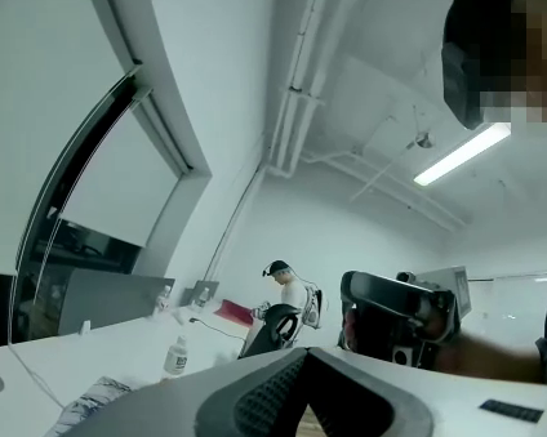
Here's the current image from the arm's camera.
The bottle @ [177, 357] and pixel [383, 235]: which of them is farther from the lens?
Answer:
Pixel [383, 235].
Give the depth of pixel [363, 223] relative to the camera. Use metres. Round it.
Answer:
2.83 m.
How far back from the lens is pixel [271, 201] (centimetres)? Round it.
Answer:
299 cm.
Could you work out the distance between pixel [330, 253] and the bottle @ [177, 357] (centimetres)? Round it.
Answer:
247 cm.
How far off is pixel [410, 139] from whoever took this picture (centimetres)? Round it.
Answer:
225 cm.
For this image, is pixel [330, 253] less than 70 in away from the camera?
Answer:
No.
